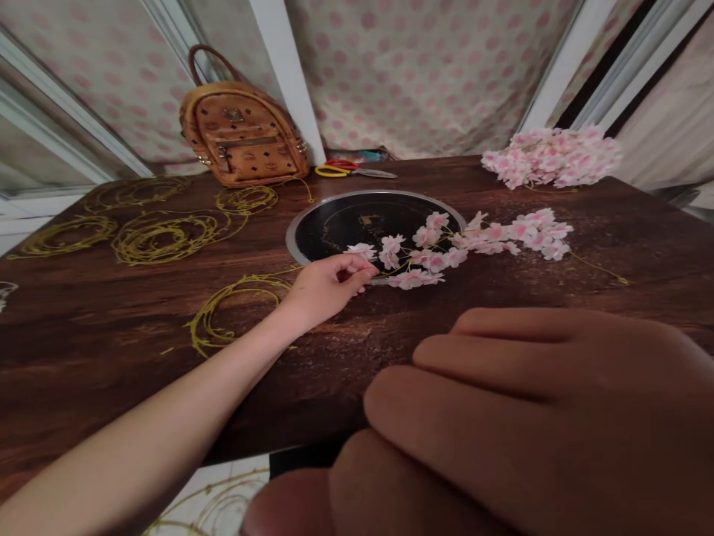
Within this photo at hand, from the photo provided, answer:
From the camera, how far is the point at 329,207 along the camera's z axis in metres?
0.467

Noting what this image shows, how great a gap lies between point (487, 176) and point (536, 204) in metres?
0.156

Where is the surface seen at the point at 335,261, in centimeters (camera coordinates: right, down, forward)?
(-2.3, -1.0, 26.7)

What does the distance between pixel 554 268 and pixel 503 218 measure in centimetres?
15.3

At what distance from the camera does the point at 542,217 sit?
328 mm

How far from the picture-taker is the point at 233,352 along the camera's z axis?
213 millimetres

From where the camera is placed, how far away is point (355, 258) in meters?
0.290

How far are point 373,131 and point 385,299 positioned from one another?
67.3 centimetres

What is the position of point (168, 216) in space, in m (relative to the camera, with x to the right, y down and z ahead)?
(-0.341, -0.125, 0.478)

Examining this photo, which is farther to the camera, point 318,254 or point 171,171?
point 171,171

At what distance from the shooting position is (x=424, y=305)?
28.7 cm

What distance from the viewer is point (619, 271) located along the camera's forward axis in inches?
11.45

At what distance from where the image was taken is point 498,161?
17.38 inches

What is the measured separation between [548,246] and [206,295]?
0.496 metres

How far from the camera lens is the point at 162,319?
0.329 meters

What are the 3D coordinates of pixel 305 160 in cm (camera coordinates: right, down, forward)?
(-11.3, -32.2, 54.0)

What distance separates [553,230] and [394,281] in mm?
265

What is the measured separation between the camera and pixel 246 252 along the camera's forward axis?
1.304 feet

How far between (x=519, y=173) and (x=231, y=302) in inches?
23.41
